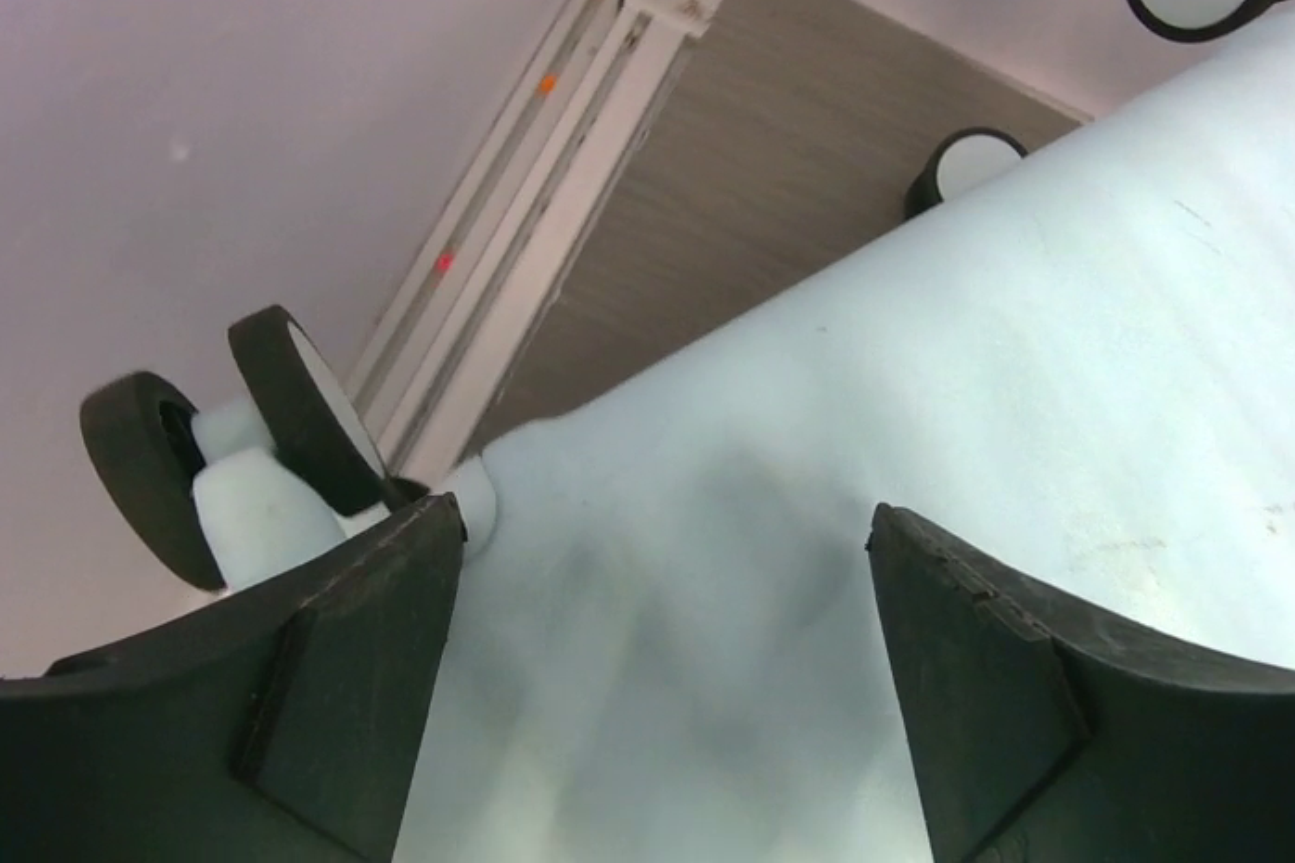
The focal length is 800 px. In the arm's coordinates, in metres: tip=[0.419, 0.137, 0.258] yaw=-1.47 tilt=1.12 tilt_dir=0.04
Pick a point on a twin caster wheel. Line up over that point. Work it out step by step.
Twin caster wheel: pixel (223, 524)
Going straight down, the gripper lands at: (658, 522)
Gap right in the image: about -0.075 m
Gap up in the image: about -0.003 m
Image right, in the arm's axes = (cos(yaw), sin(yaw)) = (cos(-1.47), sin(-1.47)) = (0.101, -0.995)
Image up, in the arm's axes = (-sin(yaw), cos(yaw)) = (0.995, 0.101)
Move = gap right * image right + gap up * image up = -0.075 * (0.101, -0.995) + (-0.003) * (0.995, 0.101) = (-0.011, 0.074) m
Target = tip + move = (0.419, 0.137) + (-0.011, 0.074) = (0.408, 0.211) m
Length of the move = sqrt((-0.011)^2 + 0.074^2) = 0.075 m
Lined up before the move (within 0.02 m)? 0.075 >= 0.02, so no
